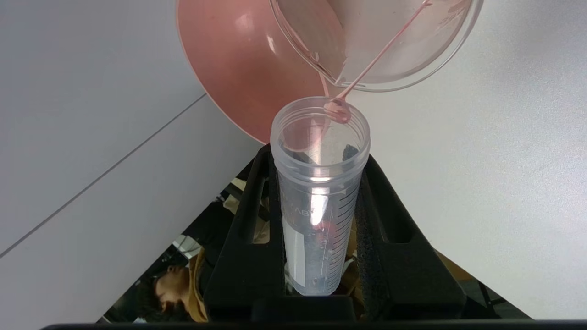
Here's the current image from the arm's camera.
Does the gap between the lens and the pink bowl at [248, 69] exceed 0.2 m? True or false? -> true
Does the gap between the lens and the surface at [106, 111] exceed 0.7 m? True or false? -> false
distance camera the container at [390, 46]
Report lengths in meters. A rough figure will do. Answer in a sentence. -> That's 0.22 m.
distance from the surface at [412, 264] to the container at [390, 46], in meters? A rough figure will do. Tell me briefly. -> Somewhere around 0.20 m.
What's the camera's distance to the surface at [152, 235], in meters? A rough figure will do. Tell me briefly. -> About 0.56 m.
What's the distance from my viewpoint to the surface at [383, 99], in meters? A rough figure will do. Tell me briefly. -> Estimated at 0.26 m.
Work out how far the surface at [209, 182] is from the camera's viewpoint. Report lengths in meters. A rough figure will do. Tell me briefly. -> 0.65 m or so.
